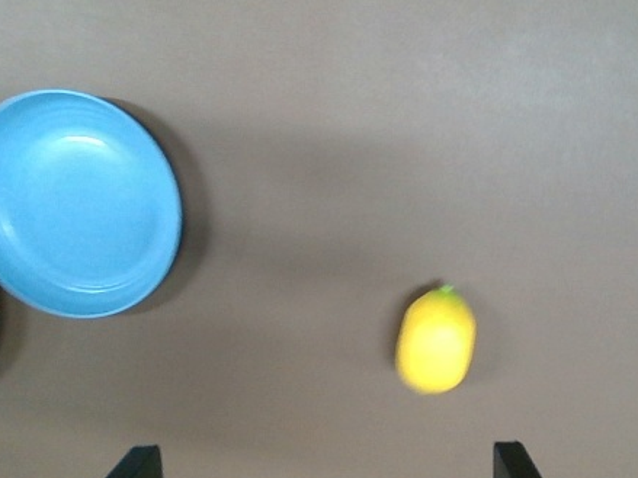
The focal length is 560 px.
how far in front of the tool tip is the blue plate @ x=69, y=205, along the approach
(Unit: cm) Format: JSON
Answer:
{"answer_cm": 34.7}
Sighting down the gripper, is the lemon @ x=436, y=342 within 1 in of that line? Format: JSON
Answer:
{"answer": false}
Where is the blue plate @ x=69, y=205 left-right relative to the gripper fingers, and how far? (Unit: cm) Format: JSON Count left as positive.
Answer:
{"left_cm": 25.2}
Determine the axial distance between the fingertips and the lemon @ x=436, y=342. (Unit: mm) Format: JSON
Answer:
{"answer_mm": 264}
